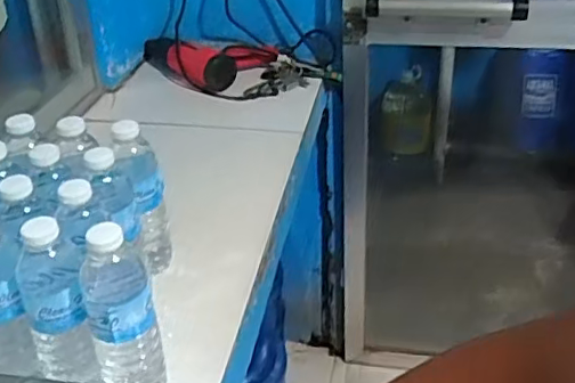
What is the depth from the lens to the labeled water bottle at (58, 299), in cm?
61.9
